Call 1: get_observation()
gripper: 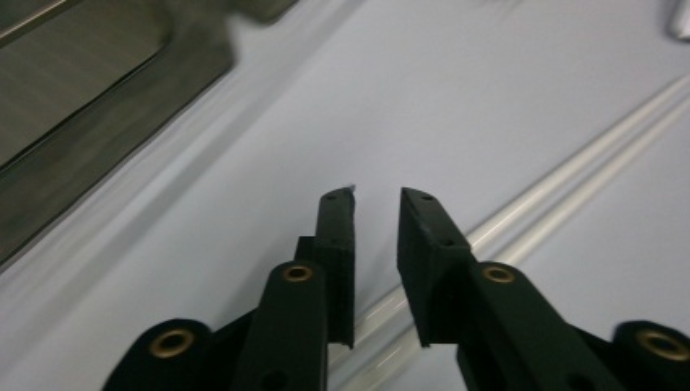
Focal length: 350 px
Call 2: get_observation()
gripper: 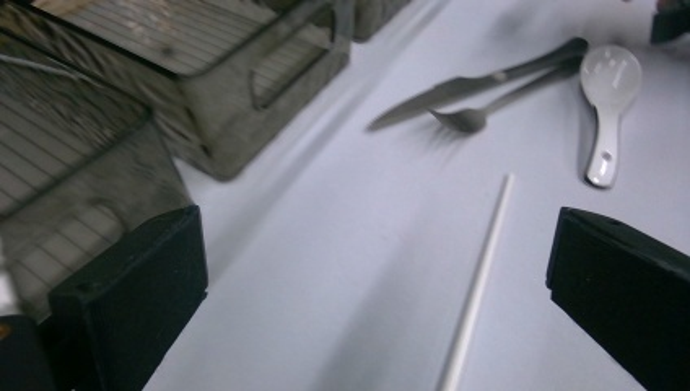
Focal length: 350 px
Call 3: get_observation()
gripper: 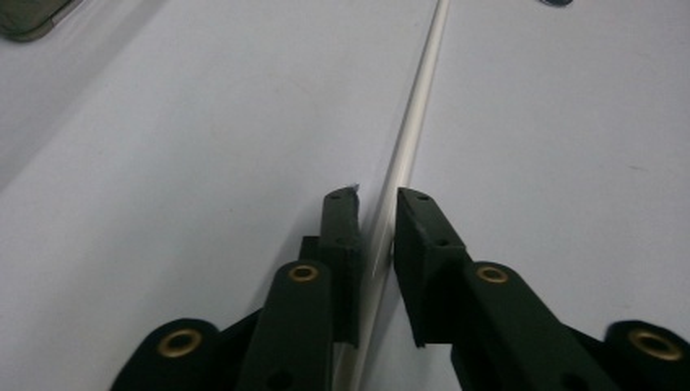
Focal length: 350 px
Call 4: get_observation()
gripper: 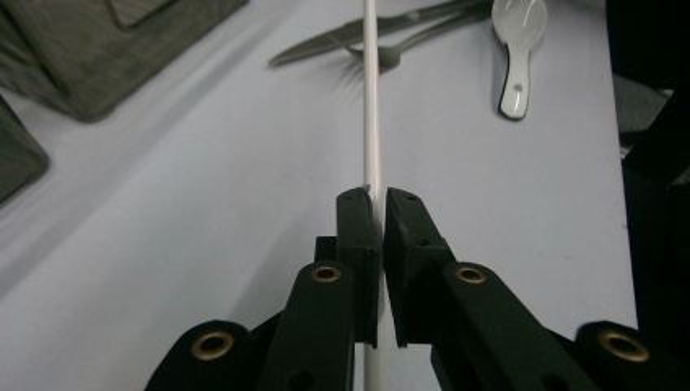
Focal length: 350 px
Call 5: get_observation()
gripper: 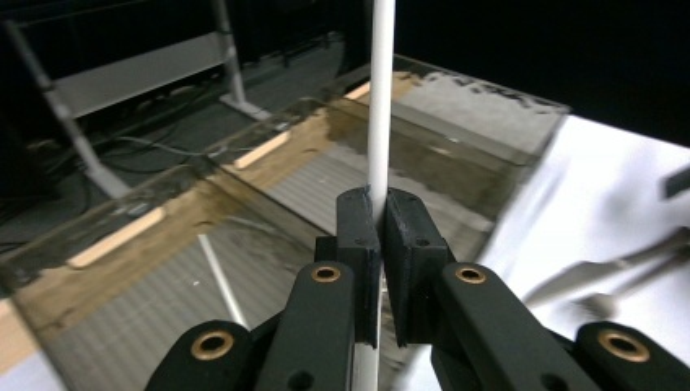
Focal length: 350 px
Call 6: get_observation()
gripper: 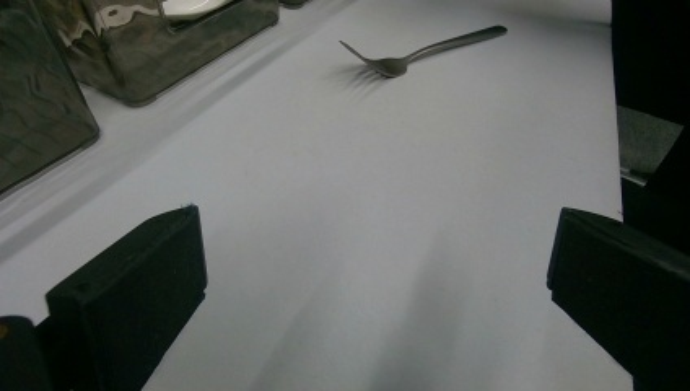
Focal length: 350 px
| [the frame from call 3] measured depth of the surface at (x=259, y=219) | 116 mm. |
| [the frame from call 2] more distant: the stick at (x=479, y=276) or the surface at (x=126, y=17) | The surface at (x=126, y=17). |
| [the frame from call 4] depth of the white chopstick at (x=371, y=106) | 127 mm. |
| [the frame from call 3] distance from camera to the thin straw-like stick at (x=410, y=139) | 133 mm. |
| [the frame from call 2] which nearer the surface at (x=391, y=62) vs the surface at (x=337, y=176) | The surface at (x=337, y=176). |
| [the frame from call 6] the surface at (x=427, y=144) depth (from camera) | 213 mm. |
